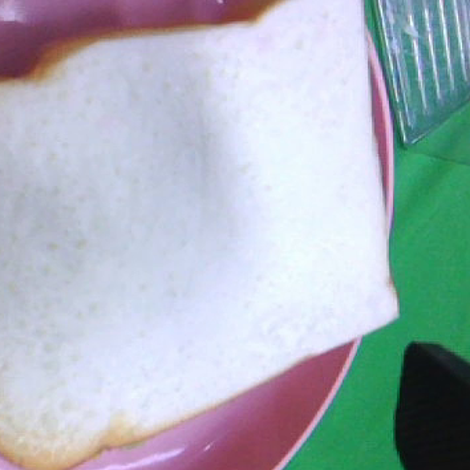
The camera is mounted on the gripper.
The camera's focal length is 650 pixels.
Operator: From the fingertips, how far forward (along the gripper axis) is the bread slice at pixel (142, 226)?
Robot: About 1.7 inches, forward only.
